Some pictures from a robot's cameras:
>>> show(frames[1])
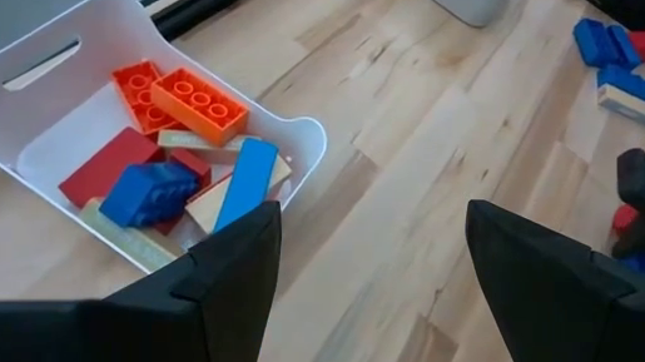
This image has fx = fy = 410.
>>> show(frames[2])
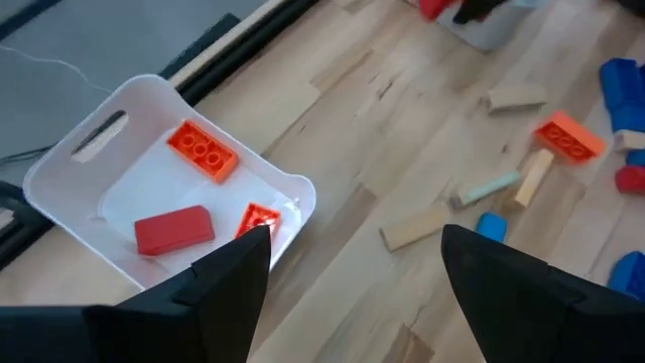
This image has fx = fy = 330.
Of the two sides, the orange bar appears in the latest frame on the right.
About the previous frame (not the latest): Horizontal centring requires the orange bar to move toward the right.
